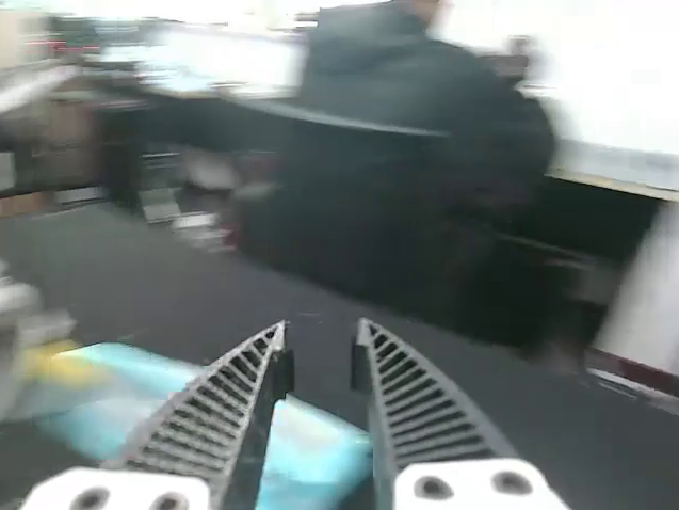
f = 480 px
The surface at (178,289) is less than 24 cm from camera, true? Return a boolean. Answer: false
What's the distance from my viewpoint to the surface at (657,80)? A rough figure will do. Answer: about 144 cm
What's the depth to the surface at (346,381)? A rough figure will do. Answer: about 40 cm
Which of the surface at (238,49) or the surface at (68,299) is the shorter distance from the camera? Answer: the surface at (68,299)
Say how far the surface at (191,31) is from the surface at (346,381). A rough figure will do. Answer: about 243 cm
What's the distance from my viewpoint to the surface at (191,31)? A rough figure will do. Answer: about 239 cm
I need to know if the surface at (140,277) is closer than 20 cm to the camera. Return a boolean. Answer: false
